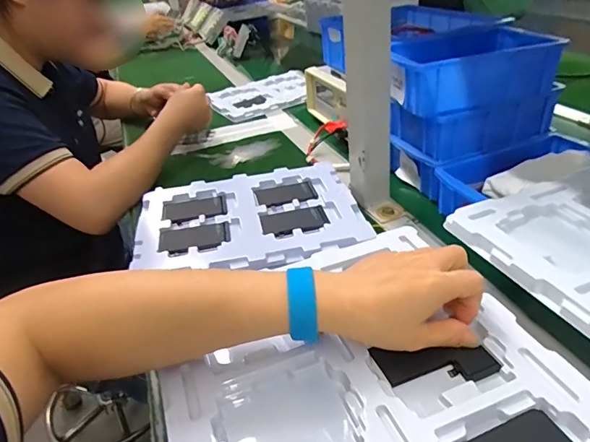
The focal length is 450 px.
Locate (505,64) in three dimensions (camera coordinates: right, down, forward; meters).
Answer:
(0.245, -0.183, 0.527)

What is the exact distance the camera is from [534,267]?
37.2 cm

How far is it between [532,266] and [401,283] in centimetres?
12.7

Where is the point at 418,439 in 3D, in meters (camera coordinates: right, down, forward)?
(0.078, 0.139, 0.287)

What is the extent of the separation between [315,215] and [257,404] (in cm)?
28.2

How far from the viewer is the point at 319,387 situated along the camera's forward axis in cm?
34.3

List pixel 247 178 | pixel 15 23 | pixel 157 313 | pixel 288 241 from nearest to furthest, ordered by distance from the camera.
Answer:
pixel 157 313
pixel 288 241
pixel 247 178
pixel 15 23

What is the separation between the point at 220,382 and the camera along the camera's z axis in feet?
1.102

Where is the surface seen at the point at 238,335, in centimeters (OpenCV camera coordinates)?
(-4.0, 8.1, 32.0)

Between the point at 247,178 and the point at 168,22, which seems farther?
the point at 168,22

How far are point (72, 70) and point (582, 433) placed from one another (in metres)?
0.944

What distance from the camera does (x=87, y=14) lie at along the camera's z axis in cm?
74.2

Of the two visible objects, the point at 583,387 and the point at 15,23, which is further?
the point at 15,23

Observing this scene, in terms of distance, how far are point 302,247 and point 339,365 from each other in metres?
0.187

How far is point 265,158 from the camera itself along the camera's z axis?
794 mm

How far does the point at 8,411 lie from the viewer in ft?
0.798

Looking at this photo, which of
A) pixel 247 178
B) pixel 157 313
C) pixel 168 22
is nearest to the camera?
pixel 157 313

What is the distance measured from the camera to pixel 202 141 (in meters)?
0.878

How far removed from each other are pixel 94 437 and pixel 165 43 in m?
1.346

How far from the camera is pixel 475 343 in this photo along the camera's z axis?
350 millimetres

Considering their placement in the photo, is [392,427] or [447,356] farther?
[447,356]

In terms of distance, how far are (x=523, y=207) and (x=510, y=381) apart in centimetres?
19.2

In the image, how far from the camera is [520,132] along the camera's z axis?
1.967 ft
